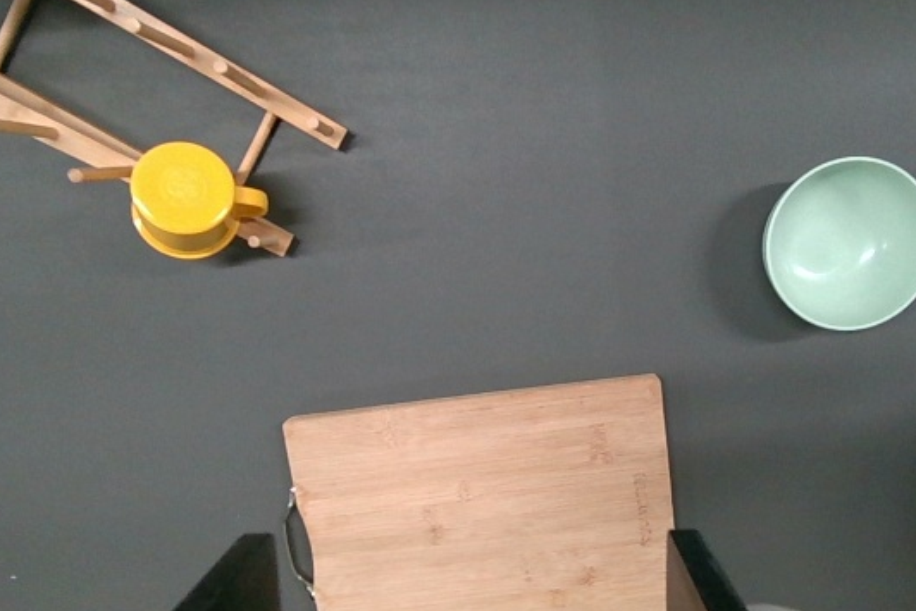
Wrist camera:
distance, fingertips to the board at (x=476, y=513): 17 in
